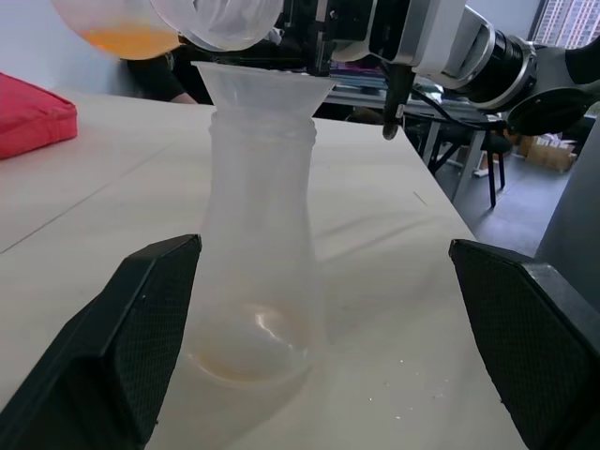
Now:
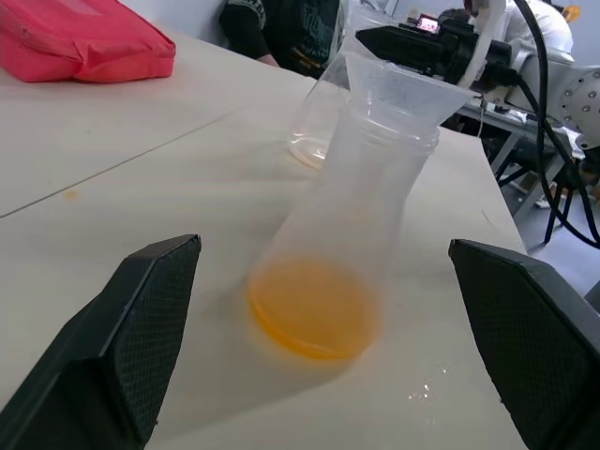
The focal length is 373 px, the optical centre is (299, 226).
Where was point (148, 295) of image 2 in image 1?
on the gripper
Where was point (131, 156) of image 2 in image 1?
[38, 227]
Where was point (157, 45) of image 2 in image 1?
[52, 108]
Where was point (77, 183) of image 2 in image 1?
out of view
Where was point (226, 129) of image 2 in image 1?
[142, 176]
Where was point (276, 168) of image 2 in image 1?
[200, 202]
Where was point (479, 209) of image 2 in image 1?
[411, 192]
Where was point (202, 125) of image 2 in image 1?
[115, 177]
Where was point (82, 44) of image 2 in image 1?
out of view
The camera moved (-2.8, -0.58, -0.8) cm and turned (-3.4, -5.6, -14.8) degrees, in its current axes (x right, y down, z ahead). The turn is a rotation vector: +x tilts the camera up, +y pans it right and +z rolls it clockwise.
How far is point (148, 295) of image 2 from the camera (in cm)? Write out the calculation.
Same point in image 1: it moves with the camera, so can't triangulate
Depth by eye ≈ 6.7 cm
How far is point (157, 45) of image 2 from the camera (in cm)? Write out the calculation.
Same point in image 1: (52, 108)
Lens distortion: small
Without the rotation = (52, 108) rotated by (3.4, 5.6, 14.8) degrees = (135, 37)
Shift in x = 135 − 157 = -22 px
Pixels from centre = 135 − 299 = -164 px
Depth = (focal length × move right − pixels from centre × move ahead) / shift = (373 × (-2.8) − (-164) × (-0.8)) / (-22) = (-1044.4 − 131.2) / (-22) = -1175.6 / (-22) = 53.4 cm
